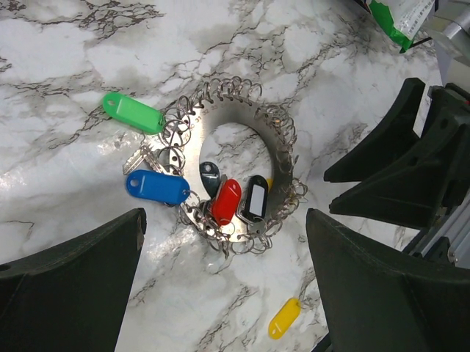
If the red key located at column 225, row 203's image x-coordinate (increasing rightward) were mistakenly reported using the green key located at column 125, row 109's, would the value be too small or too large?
too small
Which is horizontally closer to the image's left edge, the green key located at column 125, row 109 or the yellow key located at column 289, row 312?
the green key
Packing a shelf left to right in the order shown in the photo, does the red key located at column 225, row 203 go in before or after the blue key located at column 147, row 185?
after
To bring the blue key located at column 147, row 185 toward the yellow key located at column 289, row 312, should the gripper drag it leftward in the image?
no
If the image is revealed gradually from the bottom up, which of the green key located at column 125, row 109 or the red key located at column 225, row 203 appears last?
the green key
